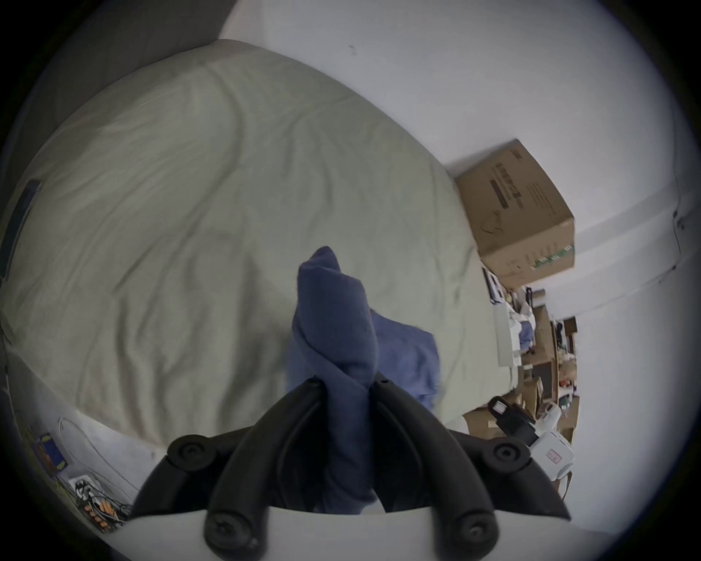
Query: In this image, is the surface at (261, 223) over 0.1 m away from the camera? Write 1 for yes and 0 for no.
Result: 1
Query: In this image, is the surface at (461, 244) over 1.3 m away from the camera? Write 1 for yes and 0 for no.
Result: 0
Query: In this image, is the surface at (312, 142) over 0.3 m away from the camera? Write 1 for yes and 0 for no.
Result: 1
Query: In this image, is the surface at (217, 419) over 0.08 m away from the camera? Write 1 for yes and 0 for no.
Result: 1
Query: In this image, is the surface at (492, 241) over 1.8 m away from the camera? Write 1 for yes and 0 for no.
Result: 0
